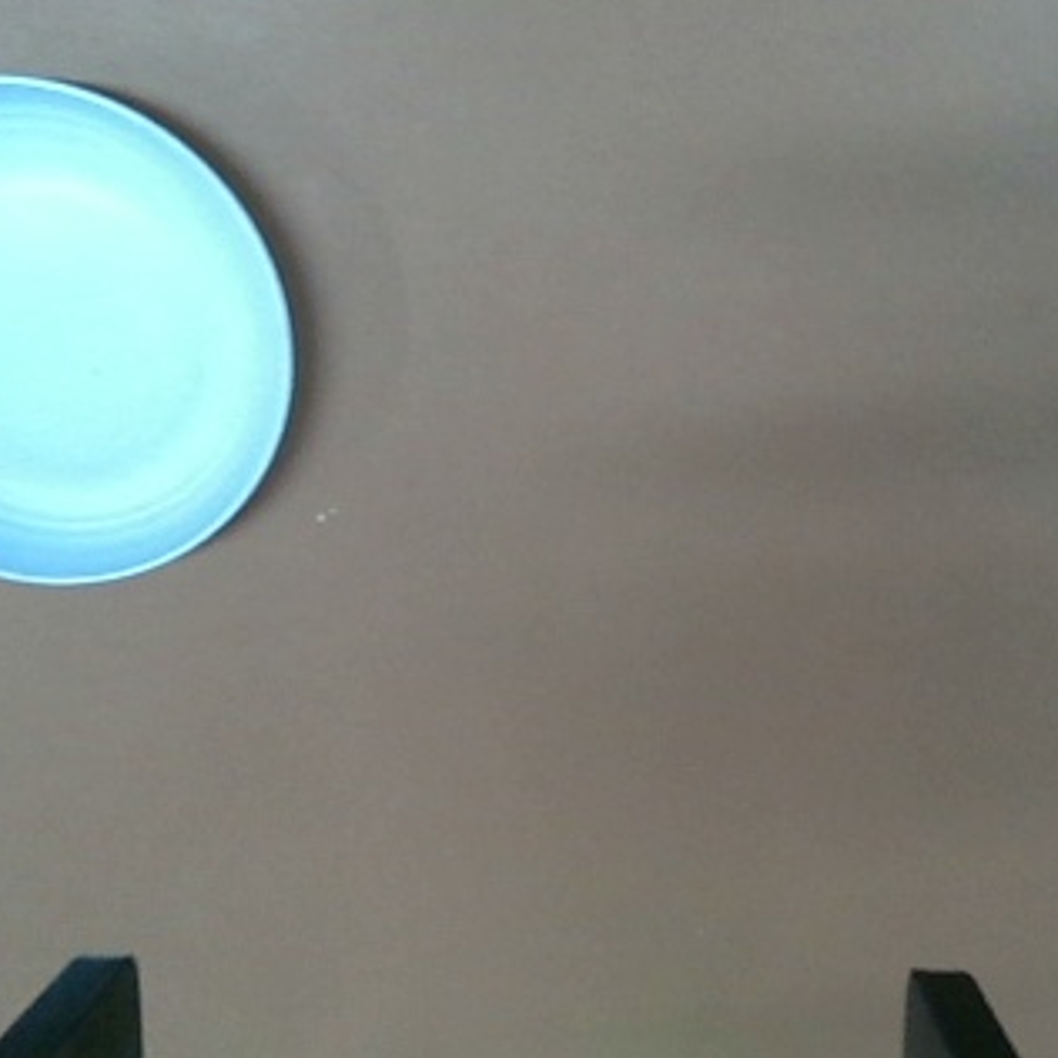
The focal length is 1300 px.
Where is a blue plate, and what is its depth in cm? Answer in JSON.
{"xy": [28, 319], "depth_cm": 51.6}
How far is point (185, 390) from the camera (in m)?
0.527
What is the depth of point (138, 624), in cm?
57.2
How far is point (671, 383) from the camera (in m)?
0.547
